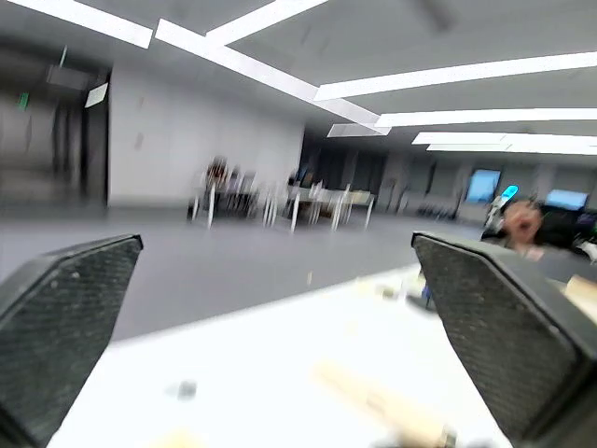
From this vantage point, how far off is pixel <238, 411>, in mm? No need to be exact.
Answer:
About 387 mm
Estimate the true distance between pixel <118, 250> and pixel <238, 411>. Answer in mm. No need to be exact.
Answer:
About 385 mm
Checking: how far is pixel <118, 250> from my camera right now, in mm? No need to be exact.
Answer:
About 83 mm
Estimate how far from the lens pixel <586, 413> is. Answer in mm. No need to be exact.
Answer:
About 45 mm
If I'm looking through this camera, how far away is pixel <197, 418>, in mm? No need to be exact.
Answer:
About 364 mm
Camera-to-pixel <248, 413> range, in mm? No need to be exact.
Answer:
About 384 mm
